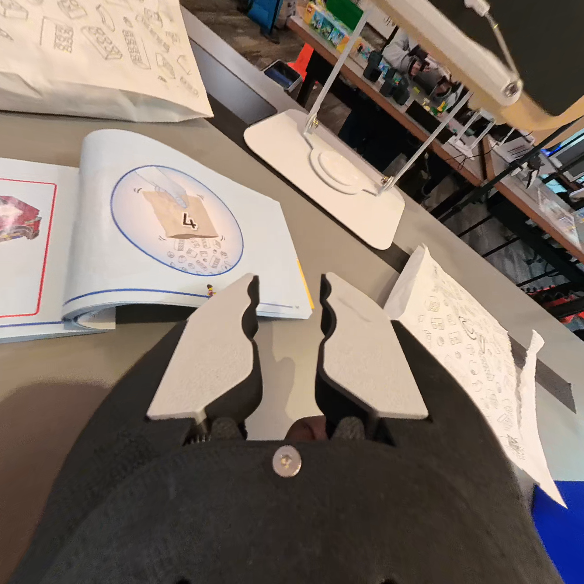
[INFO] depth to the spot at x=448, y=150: 121.2 centimetres
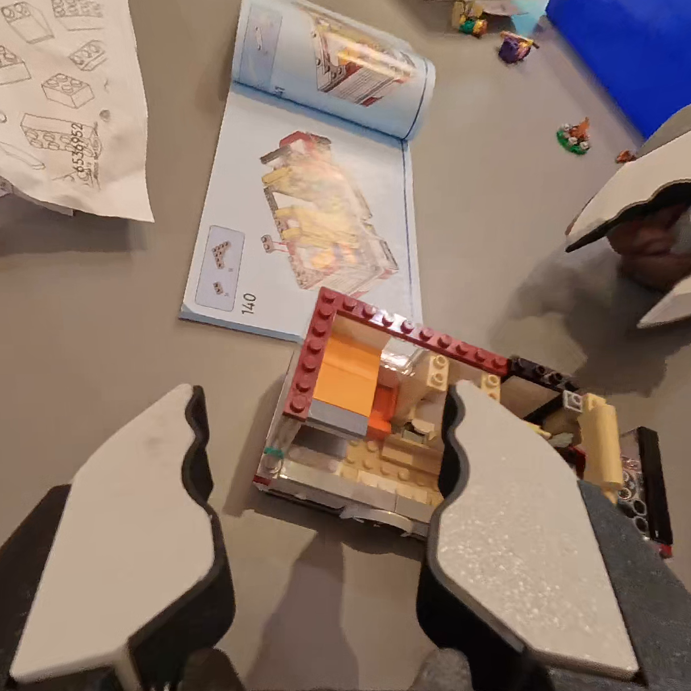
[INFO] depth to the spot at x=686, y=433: 29.7 centimetres
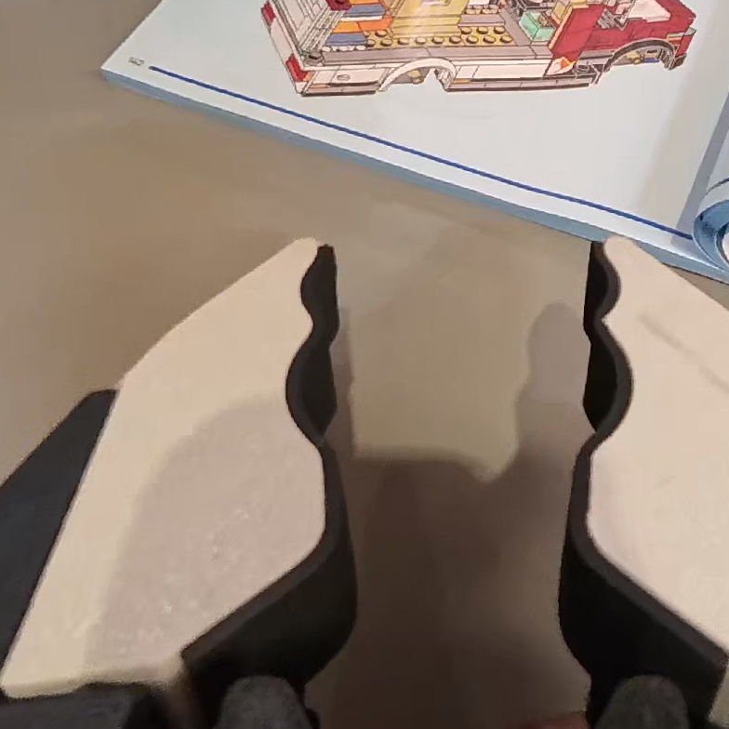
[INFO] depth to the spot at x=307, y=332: 10.4 centimetres
